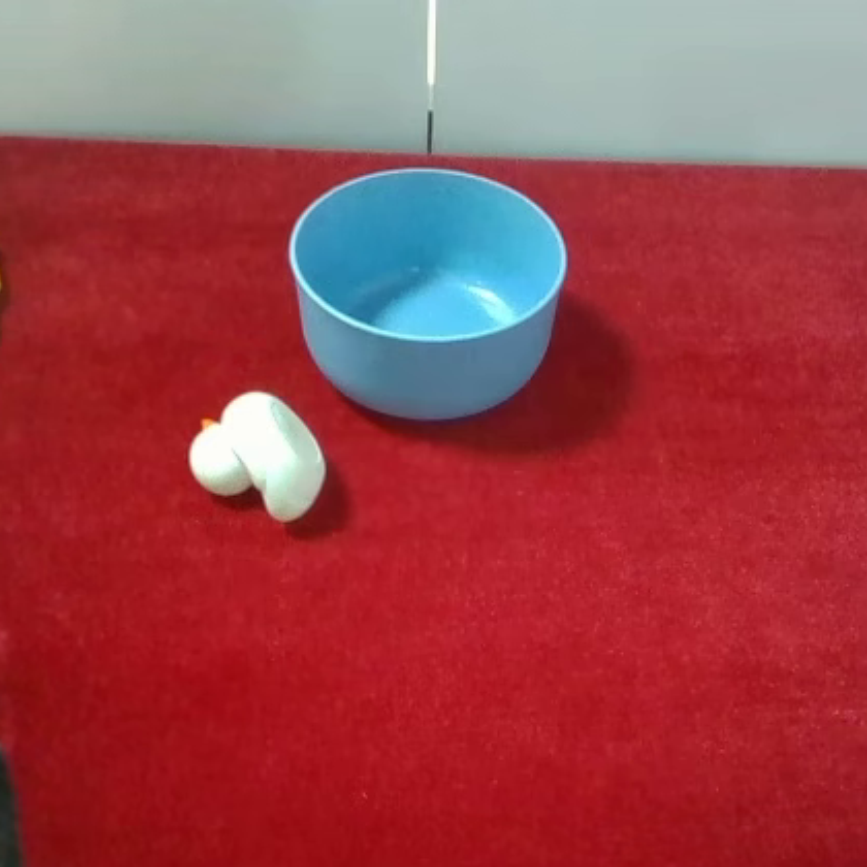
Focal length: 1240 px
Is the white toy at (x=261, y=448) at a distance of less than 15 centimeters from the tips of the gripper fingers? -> No
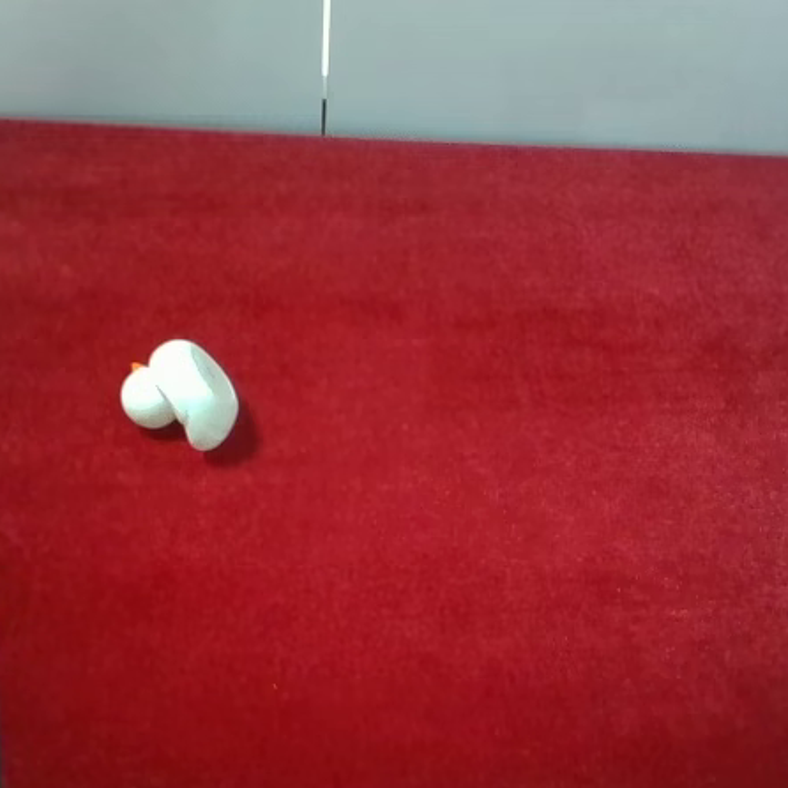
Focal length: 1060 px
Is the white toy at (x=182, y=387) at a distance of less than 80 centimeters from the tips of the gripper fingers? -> Yes
